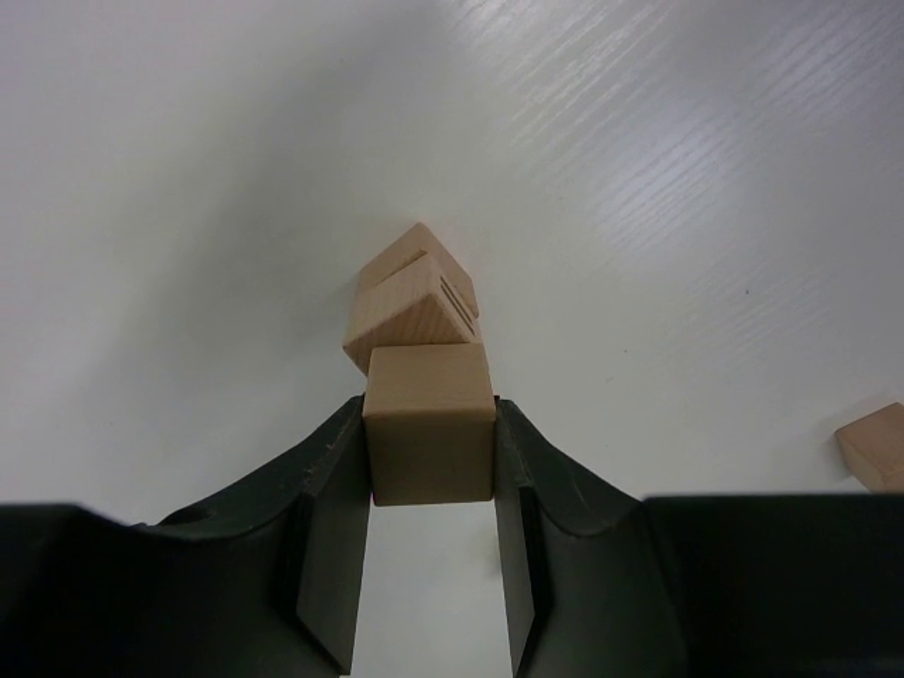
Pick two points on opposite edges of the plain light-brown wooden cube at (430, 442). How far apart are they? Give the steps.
Actual span ~ 4.0 cm
Edge pixels: (426, 347), (433, 502)
Span in pixels = sqrt((433 - 426)**2 + (502 - 347)**2) = 155 px
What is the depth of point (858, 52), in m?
0.17
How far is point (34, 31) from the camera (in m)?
0.16
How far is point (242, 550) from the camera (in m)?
0.06
